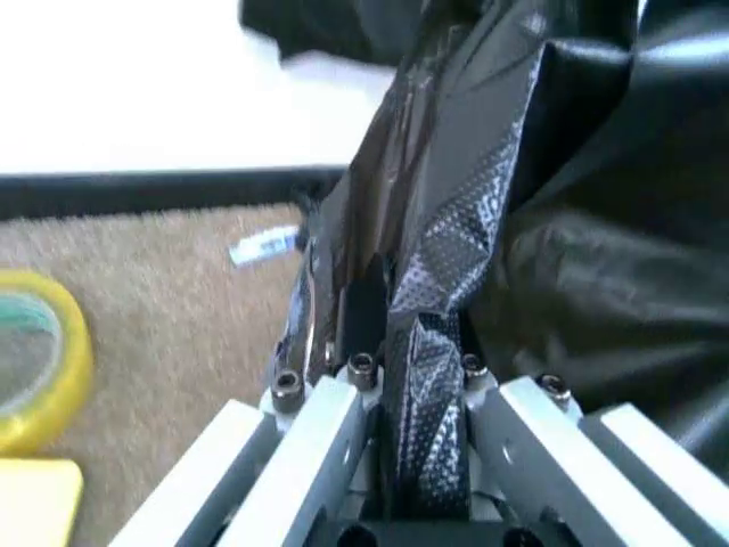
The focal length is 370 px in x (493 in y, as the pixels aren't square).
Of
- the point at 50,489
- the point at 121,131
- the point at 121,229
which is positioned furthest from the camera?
the point at 121,229

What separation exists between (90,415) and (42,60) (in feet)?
0.794

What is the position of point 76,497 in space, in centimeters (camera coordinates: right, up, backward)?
(-24.5, -14.1, -31.0)

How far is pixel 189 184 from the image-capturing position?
0.443m

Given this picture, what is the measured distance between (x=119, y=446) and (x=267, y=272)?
0.220 meters

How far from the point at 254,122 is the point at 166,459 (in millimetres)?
285

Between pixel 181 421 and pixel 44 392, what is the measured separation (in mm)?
117

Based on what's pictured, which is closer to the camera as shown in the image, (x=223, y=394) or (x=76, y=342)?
(x=76, y=342)

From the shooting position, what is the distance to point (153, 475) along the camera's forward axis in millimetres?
357

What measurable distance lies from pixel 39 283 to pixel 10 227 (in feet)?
0.297

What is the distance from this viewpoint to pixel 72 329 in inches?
13.58

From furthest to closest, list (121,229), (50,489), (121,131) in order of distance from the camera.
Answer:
(121,229), (121,131), (50,489)

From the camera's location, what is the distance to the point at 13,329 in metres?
0.339

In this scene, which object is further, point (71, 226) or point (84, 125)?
point (71, 226)

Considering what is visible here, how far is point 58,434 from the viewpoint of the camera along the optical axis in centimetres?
33.8

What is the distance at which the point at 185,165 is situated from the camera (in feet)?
1.388

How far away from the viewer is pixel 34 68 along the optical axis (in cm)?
30.3

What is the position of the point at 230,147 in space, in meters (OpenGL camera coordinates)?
(-0.158, 0.113, -0.432)

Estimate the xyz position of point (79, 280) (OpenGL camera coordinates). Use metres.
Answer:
(-0.317, -0.004, -0.404)

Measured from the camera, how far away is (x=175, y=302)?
0.436 metres

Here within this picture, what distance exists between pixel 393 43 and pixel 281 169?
210 millimetres

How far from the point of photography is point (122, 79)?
334 millimetres

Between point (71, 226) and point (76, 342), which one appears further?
point (71, 226)
